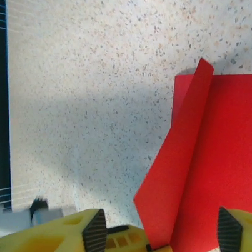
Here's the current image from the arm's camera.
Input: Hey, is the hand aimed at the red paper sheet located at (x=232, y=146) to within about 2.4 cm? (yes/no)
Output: no
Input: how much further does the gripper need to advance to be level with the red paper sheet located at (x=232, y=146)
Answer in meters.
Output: 0.093 m
